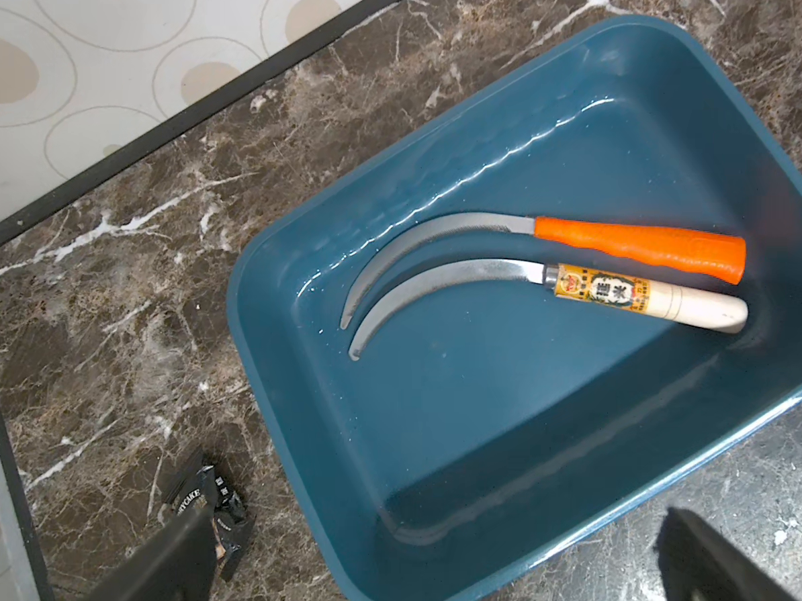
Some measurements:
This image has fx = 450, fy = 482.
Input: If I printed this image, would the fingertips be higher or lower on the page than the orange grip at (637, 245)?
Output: Lower.
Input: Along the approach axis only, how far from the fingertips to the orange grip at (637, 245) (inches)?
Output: About 9.3 inches.
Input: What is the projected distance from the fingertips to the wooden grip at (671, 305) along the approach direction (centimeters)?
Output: About 20.4 centimeters.
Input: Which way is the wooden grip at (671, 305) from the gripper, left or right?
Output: Right.
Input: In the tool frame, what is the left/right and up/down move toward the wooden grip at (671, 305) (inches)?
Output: Right: 6.2 inches and down: 2.6 inches.
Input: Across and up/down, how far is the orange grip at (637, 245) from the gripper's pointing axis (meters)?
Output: Right: 0.143 meters and down: 0.040 meters.
